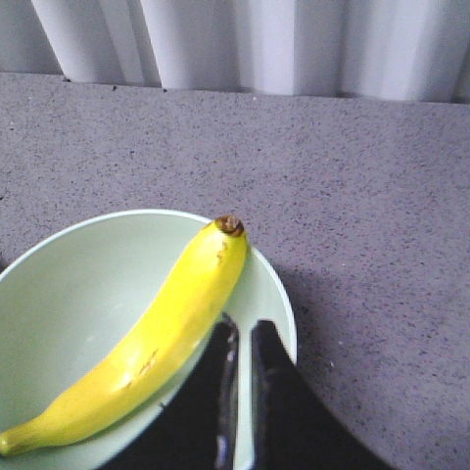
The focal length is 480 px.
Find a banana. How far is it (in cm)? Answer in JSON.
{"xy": [180, 315], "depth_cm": 29.1}
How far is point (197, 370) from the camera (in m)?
0.089
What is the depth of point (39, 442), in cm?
27.7
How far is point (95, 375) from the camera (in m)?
0.306
